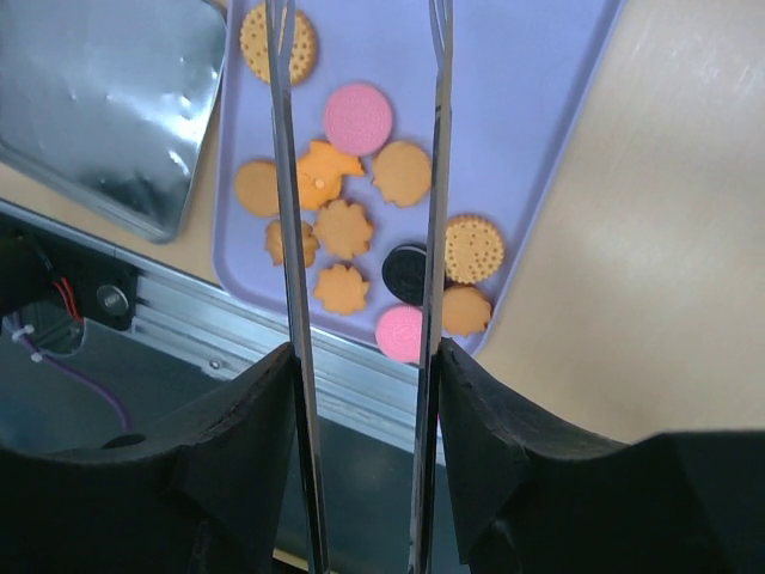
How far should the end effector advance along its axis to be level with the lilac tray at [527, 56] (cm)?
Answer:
20 centimeters
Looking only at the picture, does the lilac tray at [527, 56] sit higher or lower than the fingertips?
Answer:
higher
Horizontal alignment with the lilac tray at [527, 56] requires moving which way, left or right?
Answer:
right
